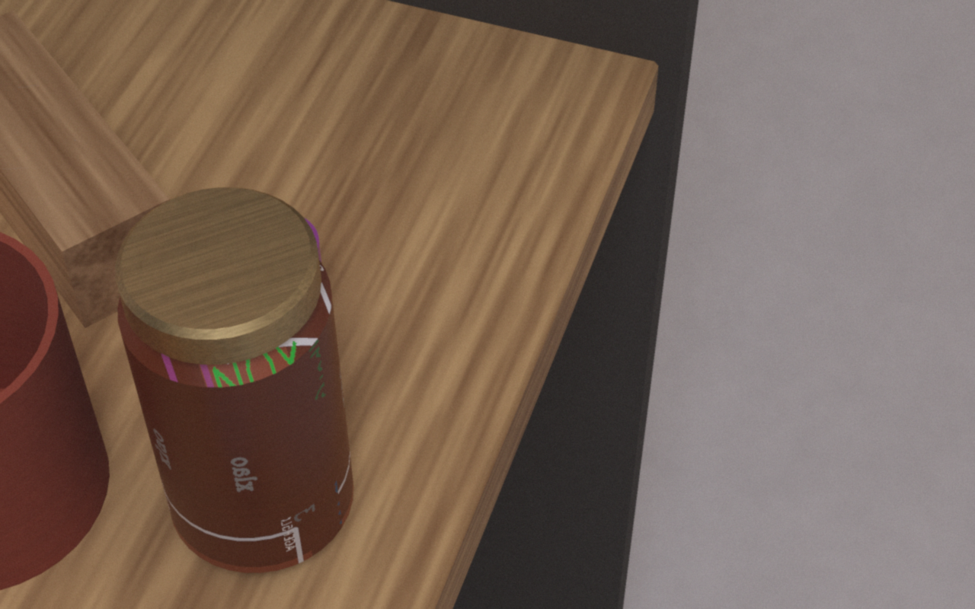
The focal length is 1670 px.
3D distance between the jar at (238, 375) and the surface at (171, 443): 0.044 m.
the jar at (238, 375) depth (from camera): 0.457 m.
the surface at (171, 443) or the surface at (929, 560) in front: The surface at (171, 443).
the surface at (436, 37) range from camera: 0.706 m.
